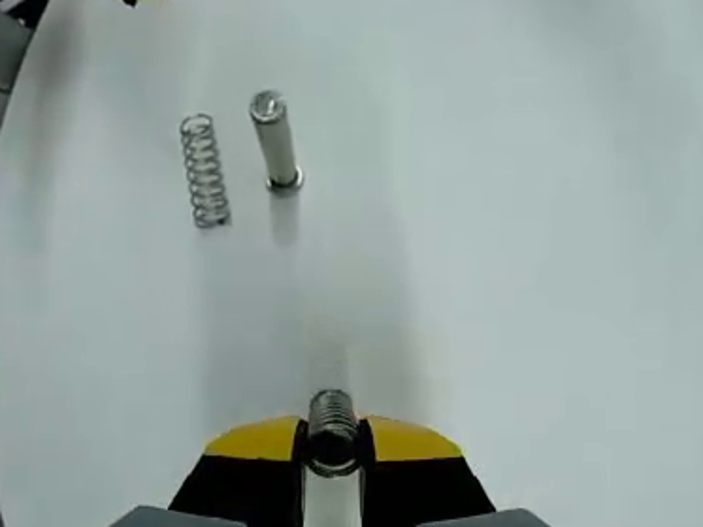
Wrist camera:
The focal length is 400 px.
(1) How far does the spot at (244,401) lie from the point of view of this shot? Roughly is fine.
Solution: 15 cm or so.
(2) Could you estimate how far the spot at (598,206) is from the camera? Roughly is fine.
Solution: Its depth is about 18 cm.
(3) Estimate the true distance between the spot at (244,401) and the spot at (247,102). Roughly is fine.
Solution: Looks like 13 cm.
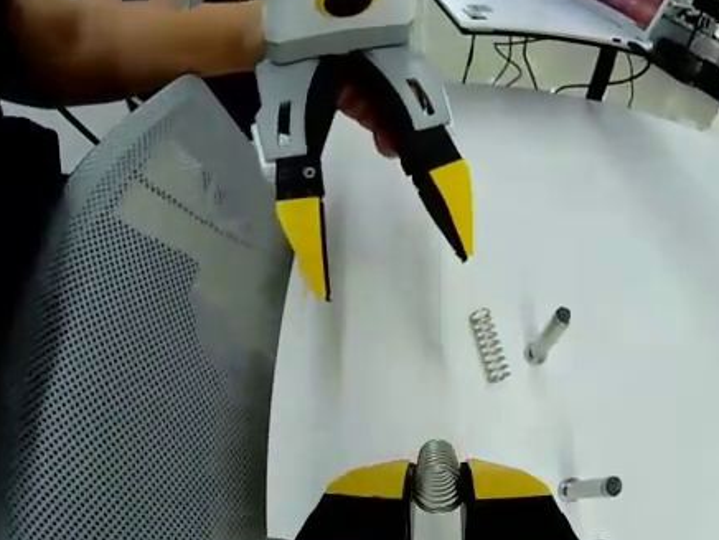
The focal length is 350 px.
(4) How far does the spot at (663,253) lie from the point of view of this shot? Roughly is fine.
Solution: 25 cm or so.
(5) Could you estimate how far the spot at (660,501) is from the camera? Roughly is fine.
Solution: Its depth is about 13 cm.
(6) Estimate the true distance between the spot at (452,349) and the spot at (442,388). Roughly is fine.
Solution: Looks like 3 cm.
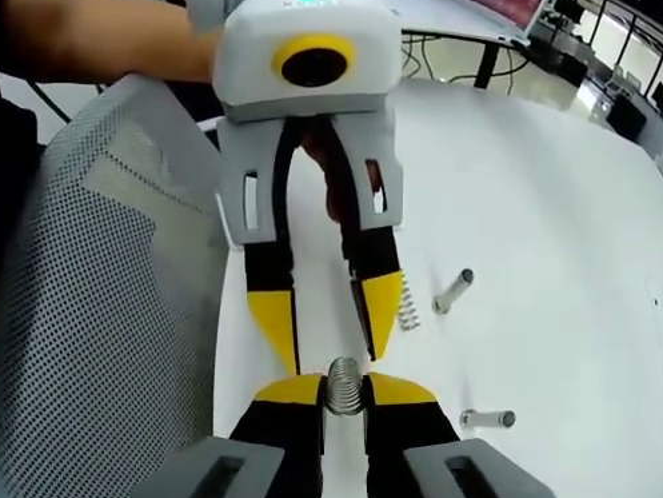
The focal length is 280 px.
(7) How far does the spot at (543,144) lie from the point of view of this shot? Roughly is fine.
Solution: 36 cm or so.
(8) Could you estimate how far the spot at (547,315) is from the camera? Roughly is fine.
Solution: Its depth is about 21 cm.
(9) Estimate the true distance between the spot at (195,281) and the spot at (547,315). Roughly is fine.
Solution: Looks like 34 cm.
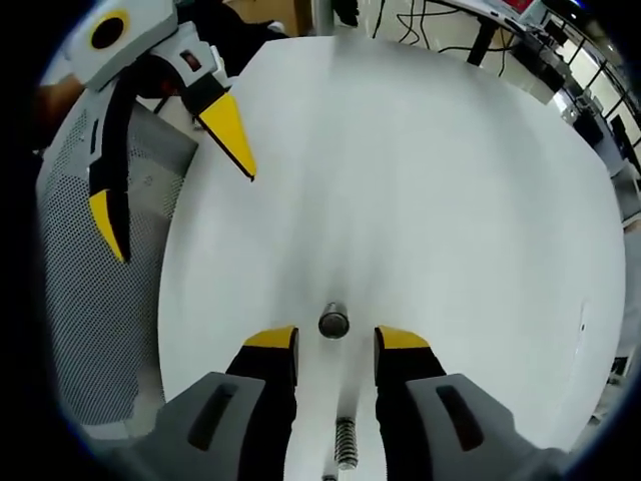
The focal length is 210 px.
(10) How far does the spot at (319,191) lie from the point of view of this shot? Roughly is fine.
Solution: 17 cm or so.
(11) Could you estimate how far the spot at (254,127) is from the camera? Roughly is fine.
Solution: Its depth is about 20 cm.
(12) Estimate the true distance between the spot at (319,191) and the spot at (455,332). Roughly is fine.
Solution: Looks like 16 cm.
